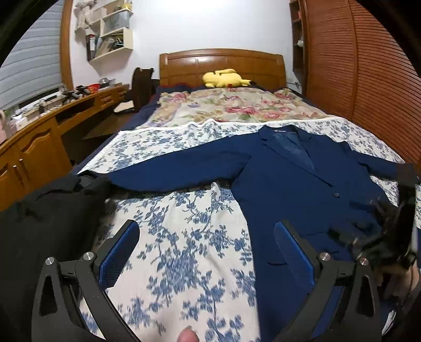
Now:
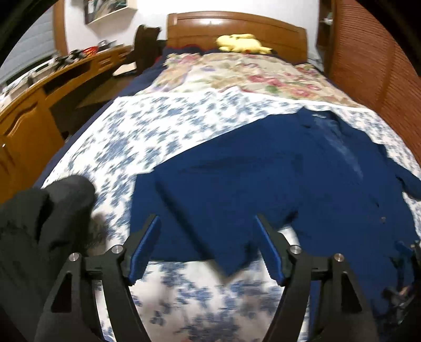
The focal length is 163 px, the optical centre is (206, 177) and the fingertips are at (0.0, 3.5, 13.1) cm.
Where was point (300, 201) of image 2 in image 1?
[250, 191]
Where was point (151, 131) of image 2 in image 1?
[147, 153]
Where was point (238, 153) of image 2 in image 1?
[203, 160]
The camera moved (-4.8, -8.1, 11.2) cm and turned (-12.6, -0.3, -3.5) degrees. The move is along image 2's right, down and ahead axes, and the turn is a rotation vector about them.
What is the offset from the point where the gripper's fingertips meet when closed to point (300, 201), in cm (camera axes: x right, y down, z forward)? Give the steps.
In image 1: (250, 191)
Lens distortion: too large to triangulate
Estimated depth ≈ 19.0 cm
Right of the camera ≈ 12.6 cm
Down from the camera ≈ 3.2 cm
From the fingertips = (right, down, depth) - fingertips = (12.6, 3.2, 19.0) - (0.0, 3.5, 13.1) = (12.6, -0.3, 5.9) cm
Is that point where the fingertips would close? no
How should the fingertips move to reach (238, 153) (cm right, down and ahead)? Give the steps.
In image 1: (203, 160)
Lens distortion: small
With the camera's turn undone = (203, 160) rotated by (12.6, 0.3, 3.5) degrees = (206, 122)
Shift in x = 206 - 238 = -32 px
Pixels from centre = 206 - 206 = 0 px
Depth = (focal length · move right - pixels from centre · move ahead) / shift = (163 · (-4.8) - 0 · 11.2) / (-32) = (-782.4 - 0) / (-32) = -782.4 / (-32) = 24.4 cm
Right of the camera ≈ 5.0 cm
Down from the camera ≈ -3.6 cm
From the fingertips = (right, down, depth) - fingertips = (5.0, -3.6, 24.4) - (0.0, 3.5, 13.1) = (5.0, -7.1, 11.3) cm
Is that point where the fingertips would close? no
